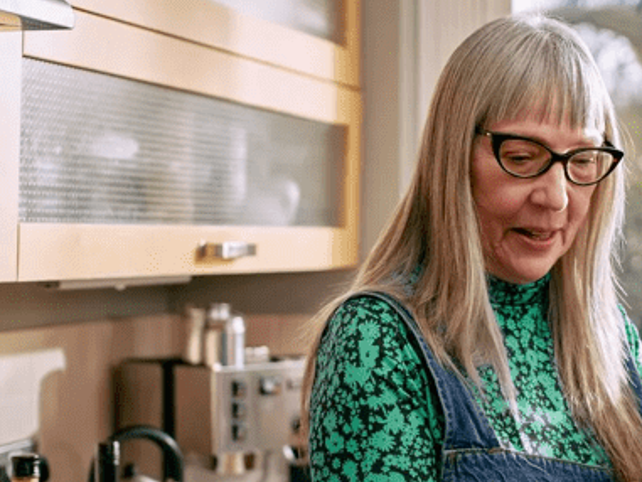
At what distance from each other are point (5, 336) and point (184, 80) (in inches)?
22.3

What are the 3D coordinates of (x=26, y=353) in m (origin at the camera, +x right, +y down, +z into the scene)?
(-0.51, 0.20, 2.47)

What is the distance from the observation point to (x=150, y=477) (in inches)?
103

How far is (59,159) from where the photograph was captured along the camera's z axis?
1880 millimetres

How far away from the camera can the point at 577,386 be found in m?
1.26

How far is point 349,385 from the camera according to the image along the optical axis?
111cm

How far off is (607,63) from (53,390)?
134 cm

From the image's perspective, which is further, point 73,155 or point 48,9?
point 73,155

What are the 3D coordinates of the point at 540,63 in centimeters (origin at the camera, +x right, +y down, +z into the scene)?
(19, -16, 120)

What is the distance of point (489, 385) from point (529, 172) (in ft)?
0.62

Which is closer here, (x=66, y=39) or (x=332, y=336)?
(x=332, y=336)

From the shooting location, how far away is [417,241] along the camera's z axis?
1.24 meters

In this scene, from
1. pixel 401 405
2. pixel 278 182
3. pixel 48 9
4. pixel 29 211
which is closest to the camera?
pixel 401 405

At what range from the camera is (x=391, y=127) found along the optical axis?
2878mm

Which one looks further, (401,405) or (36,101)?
(36,101)

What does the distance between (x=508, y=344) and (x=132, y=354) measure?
67.1 inches

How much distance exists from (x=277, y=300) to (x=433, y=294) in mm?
1811

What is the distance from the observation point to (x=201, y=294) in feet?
9.96

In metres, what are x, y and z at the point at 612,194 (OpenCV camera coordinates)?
(0.27, -0.04, 1.28)

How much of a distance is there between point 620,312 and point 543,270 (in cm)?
19

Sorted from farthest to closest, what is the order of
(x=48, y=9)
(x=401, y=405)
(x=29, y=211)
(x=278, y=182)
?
(x=278, y=182), (x=29, y=211), (x=48, y=9), (x=401, y=405)

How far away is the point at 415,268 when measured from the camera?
4.06ft

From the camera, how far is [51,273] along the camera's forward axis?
183 centimetres
